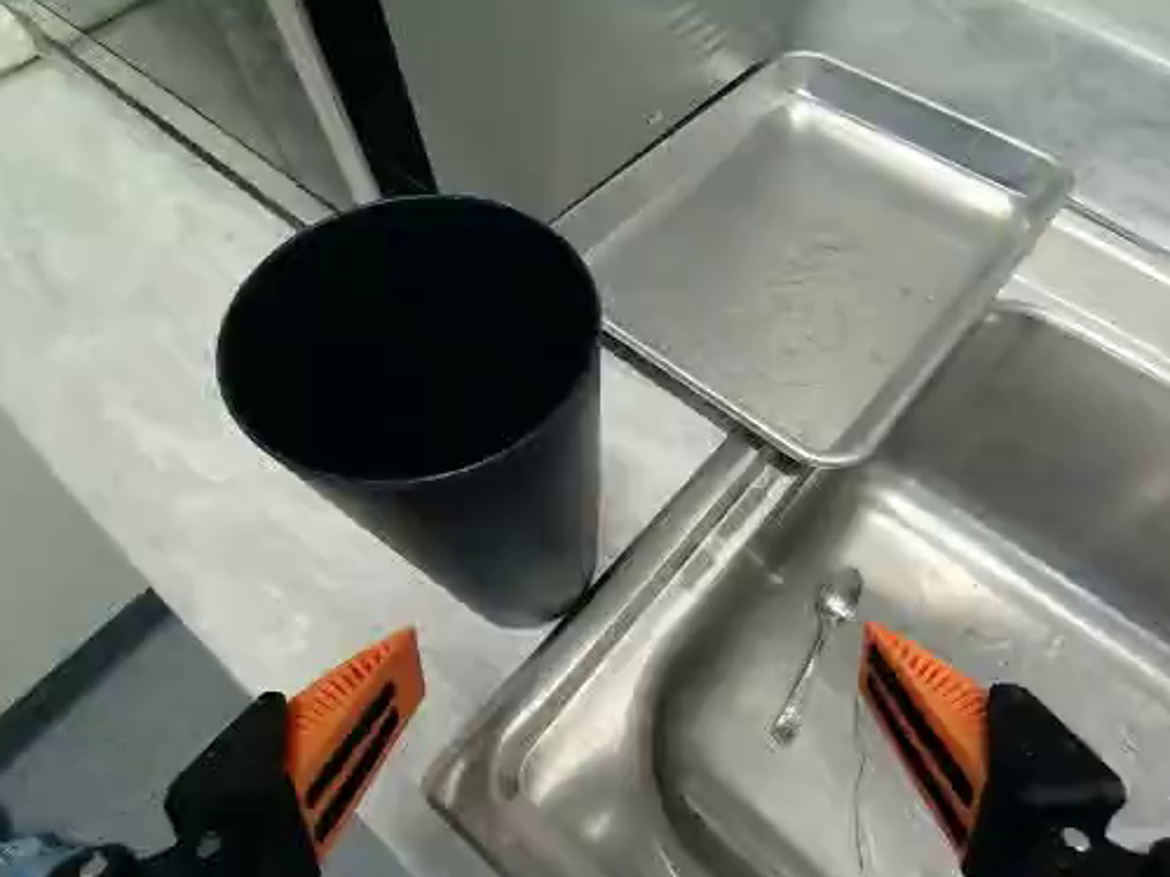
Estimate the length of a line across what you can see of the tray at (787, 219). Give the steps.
True size ≈ 23.6 cm
Endpoints: (674, 136), (955, 343)
Size in the image = √((955 - 674)² + (343 - 136)²) = 349 px
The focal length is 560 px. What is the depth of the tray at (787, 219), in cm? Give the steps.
Depth = focal length · true size / size in the image = 560 · 23.6 / 349 = 37.9 cm
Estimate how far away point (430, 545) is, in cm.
15.0
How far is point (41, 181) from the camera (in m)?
0.375
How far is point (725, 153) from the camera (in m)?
0.413
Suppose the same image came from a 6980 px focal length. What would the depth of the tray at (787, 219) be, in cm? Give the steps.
Depth = focal length · true size / size in the image = 6980 · 23.6 / 349 = 472.0 cm
